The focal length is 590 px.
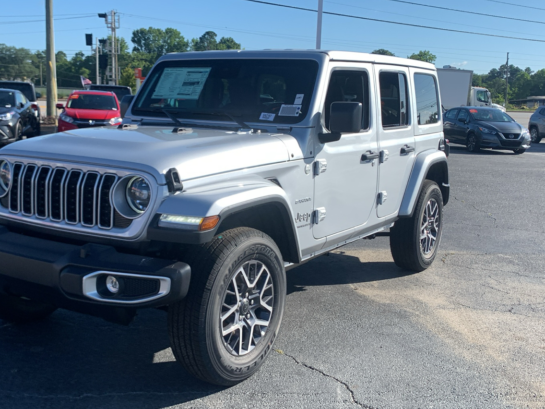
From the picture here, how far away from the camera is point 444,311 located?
496 centimetres

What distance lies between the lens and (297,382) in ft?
11.8

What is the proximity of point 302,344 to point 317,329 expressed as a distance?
31 cm

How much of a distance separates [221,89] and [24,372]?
2.43m

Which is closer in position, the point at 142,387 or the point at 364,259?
the point at 142,387

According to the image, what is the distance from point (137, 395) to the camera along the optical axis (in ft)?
10.9

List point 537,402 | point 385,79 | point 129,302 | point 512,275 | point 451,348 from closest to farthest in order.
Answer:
1. point 129,302
2. point 537,402
3. point 451,348
4. point 385,79
5. point 512,275

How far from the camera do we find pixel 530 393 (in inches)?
142

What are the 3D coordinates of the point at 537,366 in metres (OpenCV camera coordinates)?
(1.74, 1.07, 3.98)

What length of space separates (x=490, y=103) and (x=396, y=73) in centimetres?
3576

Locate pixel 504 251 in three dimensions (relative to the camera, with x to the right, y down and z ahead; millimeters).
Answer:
(2758, 561, 7161)

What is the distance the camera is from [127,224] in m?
3.12

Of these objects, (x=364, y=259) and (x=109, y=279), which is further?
(x=364, y=259)

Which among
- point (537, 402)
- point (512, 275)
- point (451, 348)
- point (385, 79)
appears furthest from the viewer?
point (512, 275)

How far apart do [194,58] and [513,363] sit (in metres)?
3.27

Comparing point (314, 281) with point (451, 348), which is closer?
point (451, 348)

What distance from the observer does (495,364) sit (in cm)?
399

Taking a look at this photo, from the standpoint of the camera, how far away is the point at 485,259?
6772mm

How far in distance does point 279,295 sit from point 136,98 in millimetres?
2179

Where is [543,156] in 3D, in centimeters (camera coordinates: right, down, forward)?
(892, -157, 1987)

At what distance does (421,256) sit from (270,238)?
2.79m

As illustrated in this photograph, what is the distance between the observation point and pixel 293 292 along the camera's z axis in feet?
17.3

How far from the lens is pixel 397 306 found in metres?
5.04
